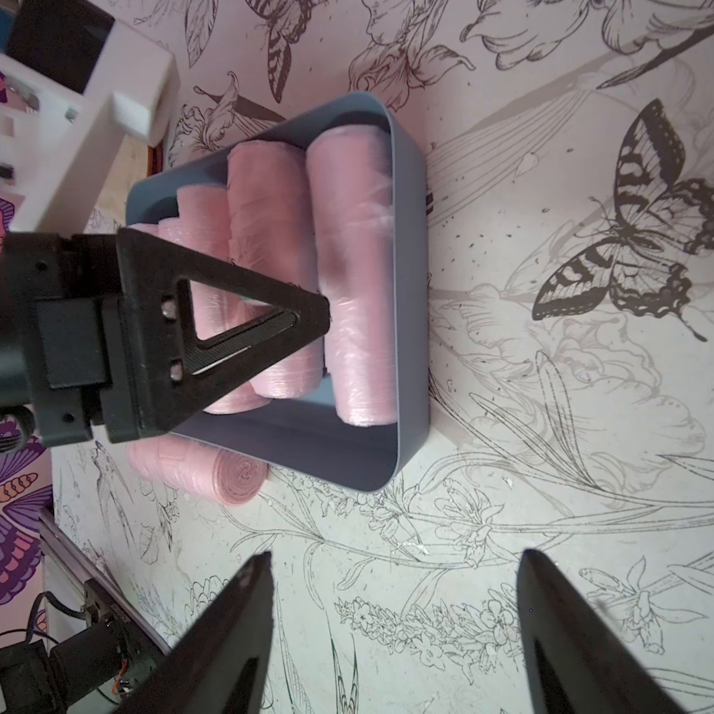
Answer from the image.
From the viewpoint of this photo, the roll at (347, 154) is 19.0 centimetres away.
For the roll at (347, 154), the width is 3.8 centimetres.
